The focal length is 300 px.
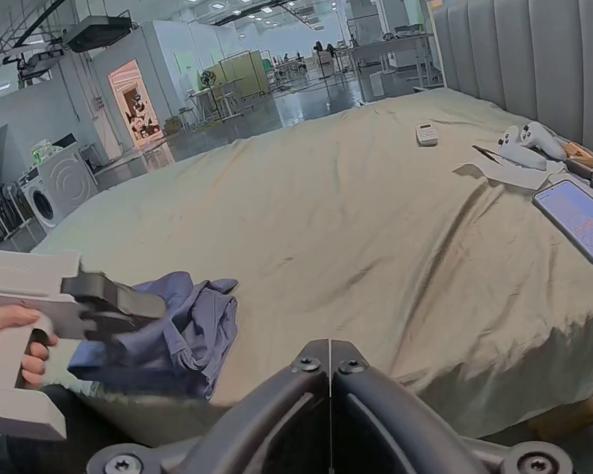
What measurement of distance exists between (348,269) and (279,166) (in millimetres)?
492

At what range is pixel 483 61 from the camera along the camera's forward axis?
2.185 ft

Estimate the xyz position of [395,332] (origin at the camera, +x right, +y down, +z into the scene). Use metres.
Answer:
(0.096, 0.096, 0.279)

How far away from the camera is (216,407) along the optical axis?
27.5cm

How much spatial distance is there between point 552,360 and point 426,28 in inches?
157.45

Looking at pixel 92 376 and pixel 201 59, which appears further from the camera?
pixel 201 59

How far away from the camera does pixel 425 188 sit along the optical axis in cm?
47.9

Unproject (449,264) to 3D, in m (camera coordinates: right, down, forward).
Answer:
(0.182, 0.035, 0.326)

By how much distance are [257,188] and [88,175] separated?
9.756 feet

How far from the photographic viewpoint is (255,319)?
360mm

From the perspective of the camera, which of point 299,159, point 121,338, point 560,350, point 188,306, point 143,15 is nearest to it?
point 560,350

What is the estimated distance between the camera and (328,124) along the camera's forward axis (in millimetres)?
1018

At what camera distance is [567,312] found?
206 millimetres

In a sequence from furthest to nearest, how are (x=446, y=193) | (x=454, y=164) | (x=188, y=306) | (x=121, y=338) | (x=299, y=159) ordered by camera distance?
(x=299, y=159) > (x=454, y=164) > (x=446, y=193) > (x=188, y=306) > (x=121, y=338)

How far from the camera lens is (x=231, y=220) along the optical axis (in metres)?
0.60

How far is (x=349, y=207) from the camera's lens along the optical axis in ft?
1.66

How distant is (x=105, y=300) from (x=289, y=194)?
421 millimetres

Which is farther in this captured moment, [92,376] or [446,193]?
[446,193]

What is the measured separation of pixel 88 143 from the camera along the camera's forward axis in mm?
6856

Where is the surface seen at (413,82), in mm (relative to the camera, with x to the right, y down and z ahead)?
(1767, -2389, 3969)

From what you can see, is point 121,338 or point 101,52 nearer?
point 121,338

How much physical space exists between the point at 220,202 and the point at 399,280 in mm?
497

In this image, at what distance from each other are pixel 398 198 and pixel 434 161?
15.0 centimetres
